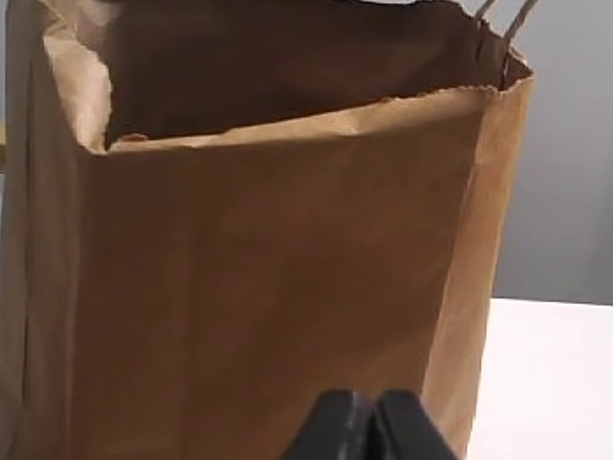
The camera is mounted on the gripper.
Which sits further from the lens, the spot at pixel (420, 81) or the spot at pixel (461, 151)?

It's the spot at pixel (420, 81).

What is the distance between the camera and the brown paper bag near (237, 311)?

Approximately 0.250 m.

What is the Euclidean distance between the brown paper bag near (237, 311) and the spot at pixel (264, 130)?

~0.053 m

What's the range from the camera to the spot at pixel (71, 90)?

Depth: 0.243 m.

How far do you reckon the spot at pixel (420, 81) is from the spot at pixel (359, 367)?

Roughly 0.186 m.

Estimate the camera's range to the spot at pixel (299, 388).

Somewhere near 0.264 m.

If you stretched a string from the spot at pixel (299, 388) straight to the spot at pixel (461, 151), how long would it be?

0.087 m or so.

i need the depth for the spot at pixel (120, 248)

I'd say 0.239 m.

